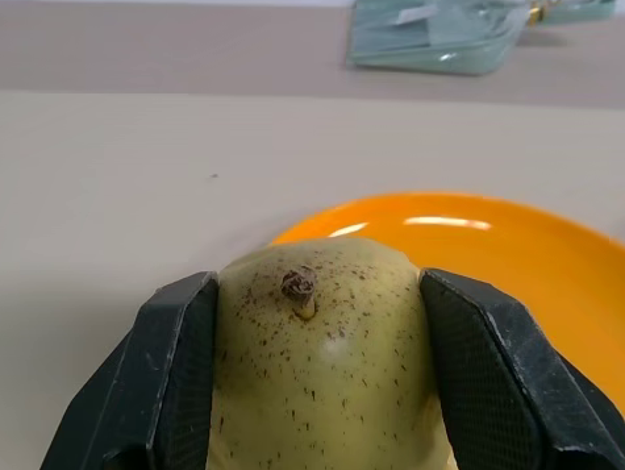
[request] Tell me the distance from the viewpoint to the yellow pear located at <325, 386>. I need it in centimeters.
[reply] Estimated at 8.5 cm.
[request] Tell me the distance from the viewpoint to the spot at <45, 462>. I need it in centimeters.
[reply] Estimated at 5.9 cm.
[request] Tell me the distance from the viewpoint to the spot at <133, 416>. I need it in centimeters.
[reply] Estimated at 6.1 cm.
[request] Tell me the distance from the viewpoint to the spot at <470, 302>. I need it in centimeters.
[reply] Estimated at 8.0 cm.
[request] Tell me the distance from the viewpoint to the spot at <370, 445>. I need it in centimeters.
[reply] Estimated at 8.6 cm.
